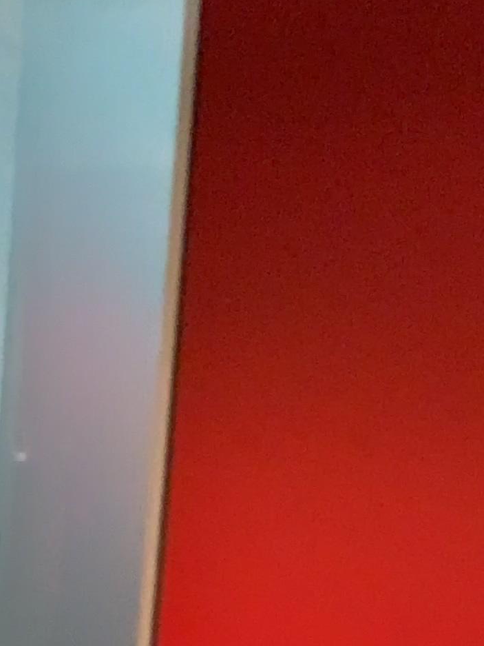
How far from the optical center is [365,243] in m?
0.67

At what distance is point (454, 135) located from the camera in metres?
0.62

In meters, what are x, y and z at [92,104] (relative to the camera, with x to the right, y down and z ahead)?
(-0.15, -0.21, 1.13)

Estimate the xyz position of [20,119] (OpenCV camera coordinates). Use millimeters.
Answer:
(-234, -214, 1229)

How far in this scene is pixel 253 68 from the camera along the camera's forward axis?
76 cm

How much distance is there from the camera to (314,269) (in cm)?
70

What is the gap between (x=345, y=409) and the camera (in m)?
0.67

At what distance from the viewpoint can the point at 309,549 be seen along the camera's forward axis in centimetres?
69

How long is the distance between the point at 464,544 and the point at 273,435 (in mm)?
169

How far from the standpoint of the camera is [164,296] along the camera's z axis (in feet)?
2.71

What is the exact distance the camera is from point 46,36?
1208mm

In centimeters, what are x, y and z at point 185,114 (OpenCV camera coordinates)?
(-4, -15, 82)

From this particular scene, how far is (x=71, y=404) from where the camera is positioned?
3.82ft
